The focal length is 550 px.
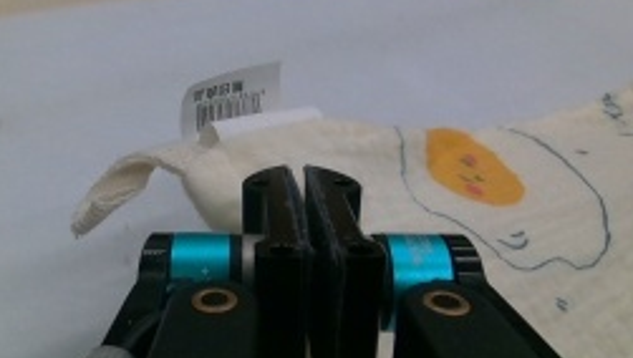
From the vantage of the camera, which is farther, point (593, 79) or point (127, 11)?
point (593, 79)

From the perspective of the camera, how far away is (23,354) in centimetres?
13.3

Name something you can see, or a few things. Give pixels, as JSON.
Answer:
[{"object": "cloth", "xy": [593, 200]}, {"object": "small white label", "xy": [230, 99]}]

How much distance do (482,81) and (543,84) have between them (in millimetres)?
31

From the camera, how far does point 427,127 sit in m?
0.235

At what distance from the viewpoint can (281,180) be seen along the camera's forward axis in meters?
0.103

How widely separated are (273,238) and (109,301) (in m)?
0.089

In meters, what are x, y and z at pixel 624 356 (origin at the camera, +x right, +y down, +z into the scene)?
(0.092, 0.054, 0.179)

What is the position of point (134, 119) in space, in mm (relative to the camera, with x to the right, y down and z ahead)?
(-68, -22, 199)

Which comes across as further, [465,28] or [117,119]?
[465,28]

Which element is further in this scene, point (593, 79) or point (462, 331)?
point (593, 79)

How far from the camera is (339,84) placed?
0.790 ft

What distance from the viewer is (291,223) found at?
0.286 feet

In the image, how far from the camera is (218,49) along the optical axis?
0.782 feet

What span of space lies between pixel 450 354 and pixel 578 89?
250 millimetres

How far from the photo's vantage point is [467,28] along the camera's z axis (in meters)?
0.296

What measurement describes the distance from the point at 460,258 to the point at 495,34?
0.792 ft

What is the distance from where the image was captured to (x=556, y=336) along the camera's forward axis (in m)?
0.176
